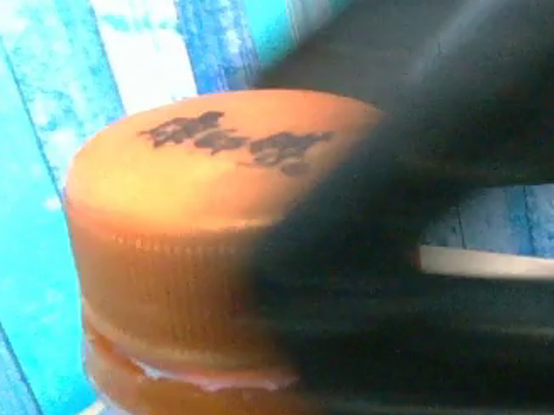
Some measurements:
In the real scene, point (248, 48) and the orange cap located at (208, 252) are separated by 733 mm, point to point.
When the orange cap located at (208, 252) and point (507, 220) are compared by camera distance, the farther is point (507, 220).
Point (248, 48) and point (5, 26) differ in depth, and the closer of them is point (5, 26).
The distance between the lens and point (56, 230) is 586 mm.
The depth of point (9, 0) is 550 mm.
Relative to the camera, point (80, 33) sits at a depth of 600 mm.
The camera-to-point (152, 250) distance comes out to 45 mm.
